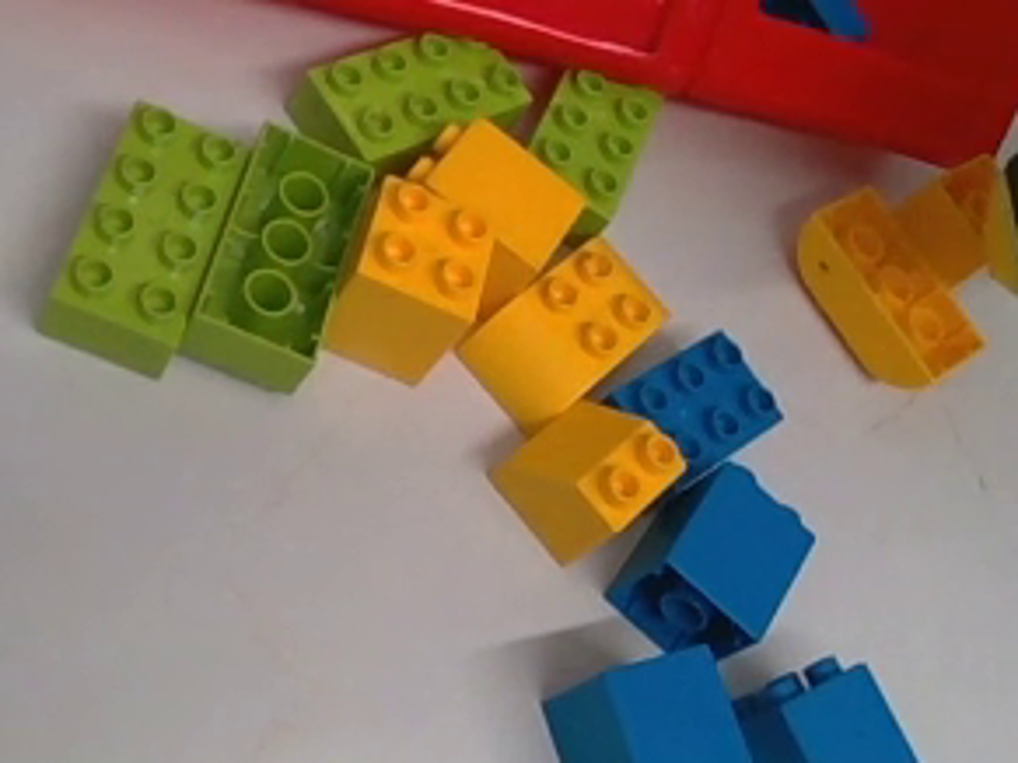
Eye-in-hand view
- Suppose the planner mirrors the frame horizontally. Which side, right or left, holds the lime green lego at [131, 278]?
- right
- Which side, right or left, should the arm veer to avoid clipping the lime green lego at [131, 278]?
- right
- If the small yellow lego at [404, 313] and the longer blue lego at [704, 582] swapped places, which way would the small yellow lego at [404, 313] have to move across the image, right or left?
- right
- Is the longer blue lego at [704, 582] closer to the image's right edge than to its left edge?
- yes
